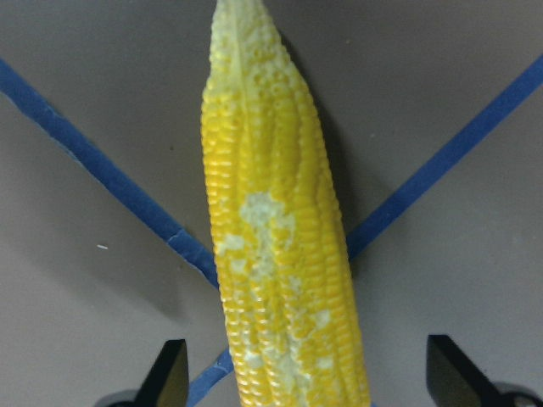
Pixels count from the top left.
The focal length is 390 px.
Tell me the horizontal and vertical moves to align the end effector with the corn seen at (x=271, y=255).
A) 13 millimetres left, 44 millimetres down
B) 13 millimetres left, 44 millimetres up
B
